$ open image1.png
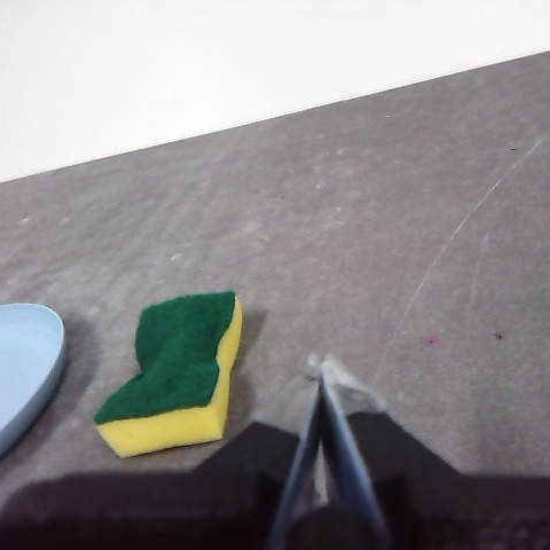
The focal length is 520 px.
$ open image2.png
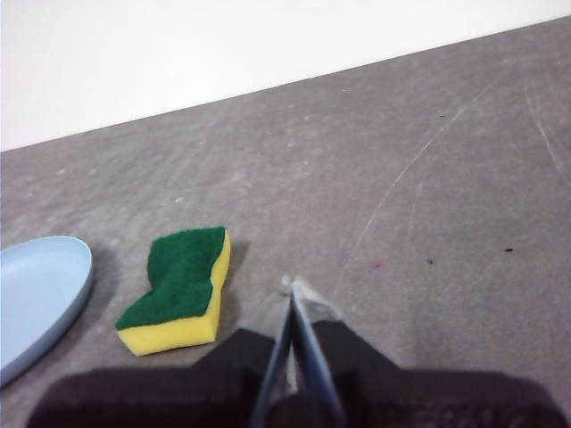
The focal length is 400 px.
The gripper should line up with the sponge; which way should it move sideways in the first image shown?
left

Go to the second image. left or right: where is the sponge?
left

